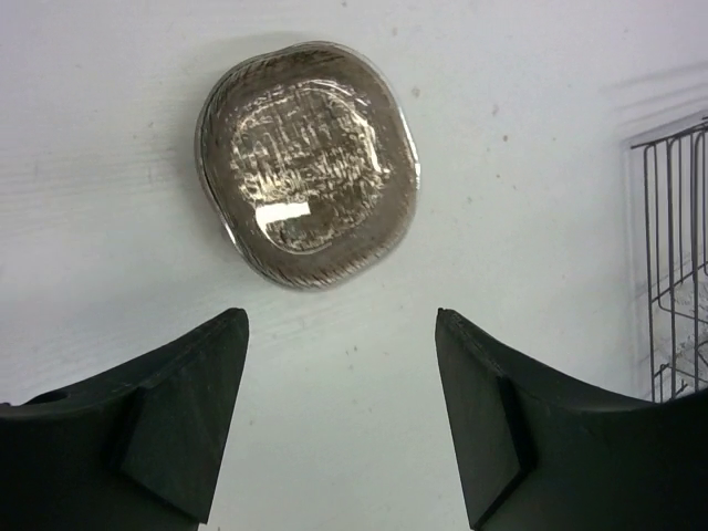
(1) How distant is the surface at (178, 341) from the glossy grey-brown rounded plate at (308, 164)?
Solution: 0.196 m
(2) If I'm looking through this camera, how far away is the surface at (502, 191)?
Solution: 0.399 m
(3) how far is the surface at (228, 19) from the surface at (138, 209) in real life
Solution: 0.127 m
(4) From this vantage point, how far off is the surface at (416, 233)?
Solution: 0.355 m
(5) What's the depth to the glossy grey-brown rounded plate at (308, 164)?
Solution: 0.284 m
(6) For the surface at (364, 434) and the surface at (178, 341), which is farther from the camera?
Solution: the surface at (364, 434)
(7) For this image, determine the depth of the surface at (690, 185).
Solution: 0.568 m
